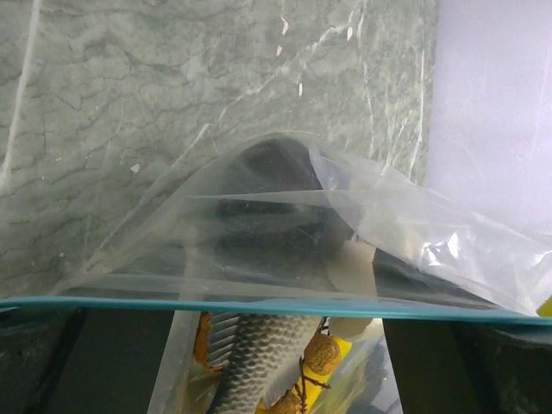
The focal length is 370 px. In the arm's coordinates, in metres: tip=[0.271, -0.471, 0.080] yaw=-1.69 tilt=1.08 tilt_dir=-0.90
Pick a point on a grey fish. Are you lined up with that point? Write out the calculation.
Grey fish: pixel (272, 336)
Going straight down, the gripper lands at: (183, 227)
Gap right in the image ≈ -0.002 m
Gap up in the image ≈ -0.037 m
Image right, in the arm's axes = (cos(yaw), sin(yaw)) = (cos(-1.69), sin(-1.69)) = (-0.119, -0.993)
Image up, in the arm's axes = (-sin(yaw), cos(yaw)) = (0.993, -0.119)
Move = gap right × image right + gap up × image up = -0.002 × (-0.119, -0.993) + (-0.037) × (0.993, -0.119) = (-0.037, 0.006) m
Target = tip + move = (0.271, -0.471) + (-0.037, 0.006) = (0.234, -0.465) m
Distance to move = √((-0.037)² + 0.006²) = 0.037 m
Lined up (within 0.02 m)? 0.037 ≥ 0.02, so no
